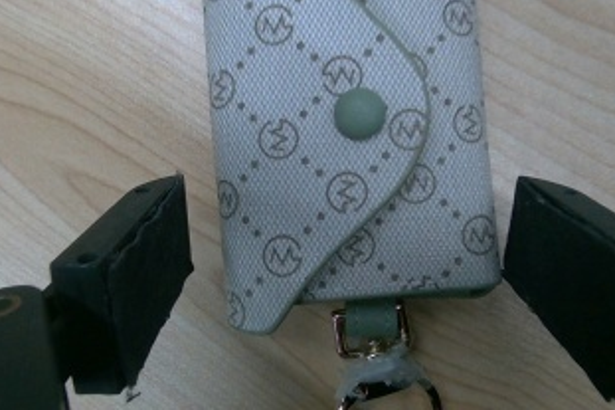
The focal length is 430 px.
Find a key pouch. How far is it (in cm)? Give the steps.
Location: (345, 60)
Edges: (214, 135), (482, 111)
Apparent span = √((482 − 214)² + (135 − 111)²) = 269 px
Real span ≈ 5.9 cm
Distance = focal length × real span / apparent span = 430 × 5.9 / 269 = 9.4 cm
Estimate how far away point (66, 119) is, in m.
0.118
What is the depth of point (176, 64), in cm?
11.7
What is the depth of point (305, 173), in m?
0.090
